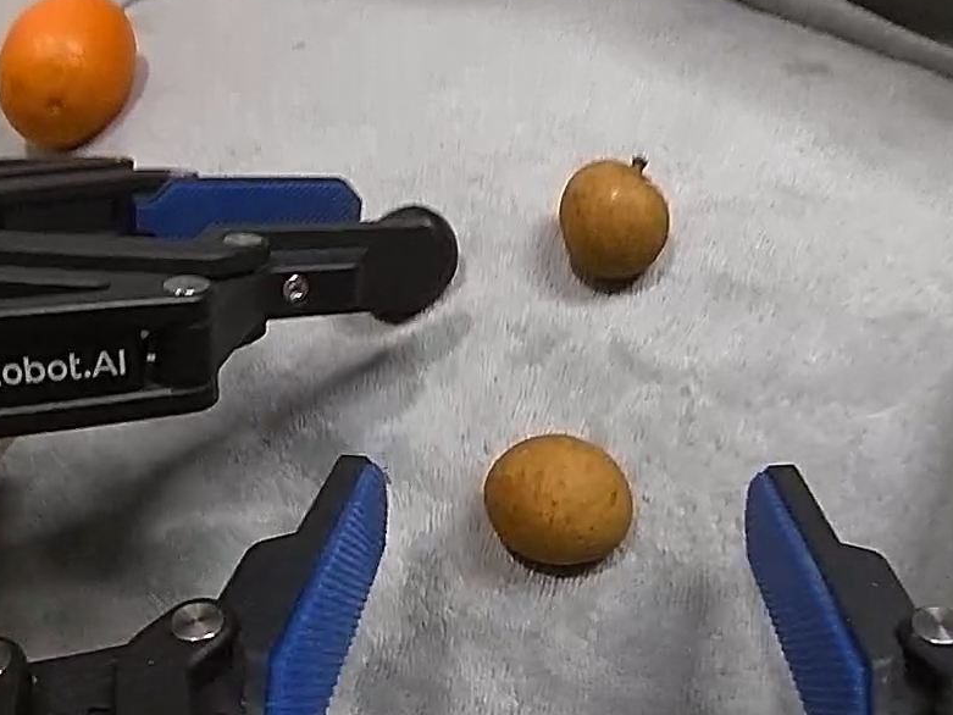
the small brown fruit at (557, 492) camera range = 0.13 m.
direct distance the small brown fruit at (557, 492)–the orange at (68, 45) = 0.26 m.
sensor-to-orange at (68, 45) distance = 0.24 m.
